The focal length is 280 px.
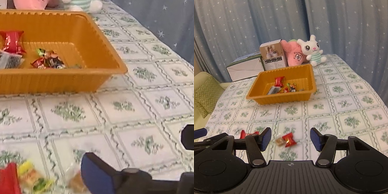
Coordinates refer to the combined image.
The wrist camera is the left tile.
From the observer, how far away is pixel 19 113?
393 millimetres

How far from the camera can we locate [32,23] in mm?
531

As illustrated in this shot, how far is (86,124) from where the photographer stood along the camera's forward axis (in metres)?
0.411

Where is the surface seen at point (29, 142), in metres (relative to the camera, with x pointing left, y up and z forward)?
(0.088, -0.061, 0.358)

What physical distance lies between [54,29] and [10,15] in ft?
0.313

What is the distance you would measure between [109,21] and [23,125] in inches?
18.43

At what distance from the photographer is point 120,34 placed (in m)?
0.691

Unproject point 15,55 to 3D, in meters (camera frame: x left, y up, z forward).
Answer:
(0.142, 0.074, 0.471)

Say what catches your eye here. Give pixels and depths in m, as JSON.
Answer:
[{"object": "orange tray", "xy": [102, 48], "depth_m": 0.496}, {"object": "table", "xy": [149, 122], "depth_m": 0.452}, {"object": "yellow-green candy", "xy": [35, 180], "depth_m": 0.302}, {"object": "red wrapped sweet", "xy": [11, 40], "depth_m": 0.485}, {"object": "grey packet", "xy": [8, 59], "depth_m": 0.447}]

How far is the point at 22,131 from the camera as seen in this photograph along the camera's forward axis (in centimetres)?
36.8

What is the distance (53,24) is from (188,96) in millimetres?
312

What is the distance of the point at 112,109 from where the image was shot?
0.454 meters

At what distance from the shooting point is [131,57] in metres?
0.607

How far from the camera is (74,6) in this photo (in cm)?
67.8

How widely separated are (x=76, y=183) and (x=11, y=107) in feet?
0.533
